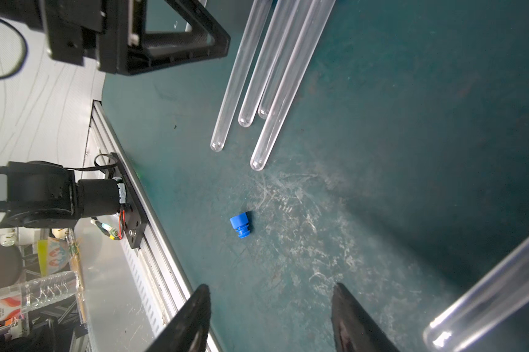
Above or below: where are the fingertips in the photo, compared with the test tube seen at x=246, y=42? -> below
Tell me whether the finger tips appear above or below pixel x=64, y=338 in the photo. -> above
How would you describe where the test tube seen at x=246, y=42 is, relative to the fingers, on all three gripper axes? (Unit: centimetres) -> 2.2 centimetres left, 11.0 centimetres up and 17.9 centimetres forward
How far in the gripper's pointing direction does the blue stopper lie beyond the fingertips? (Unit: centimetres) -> 9.9 centimetres
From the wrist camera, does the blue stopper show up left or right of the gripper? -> left
